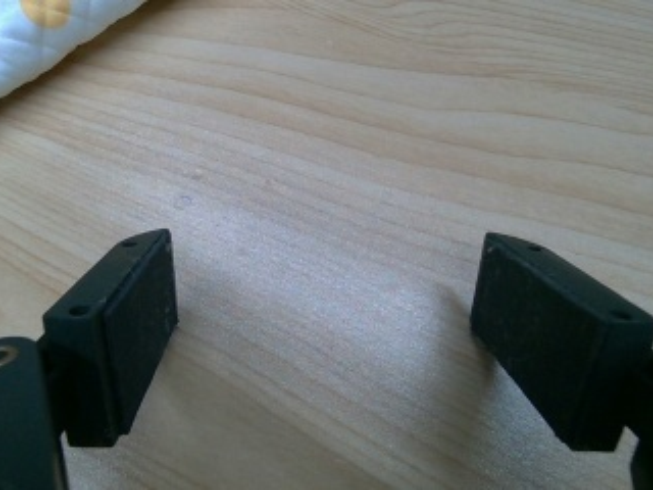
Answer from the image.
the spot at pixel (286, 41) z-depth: 14.8 centimeters
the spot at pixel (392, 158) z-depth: 12.8 centimeters
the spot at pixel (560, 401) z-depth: 7.0 centimeters
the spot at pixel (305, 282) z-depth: 10.8 centimeters
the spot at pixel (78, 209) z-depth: 11.3 centimeters
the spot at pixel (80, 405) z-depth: 5.9 centimeters
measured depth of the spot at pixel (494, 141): 13.3 centimeters
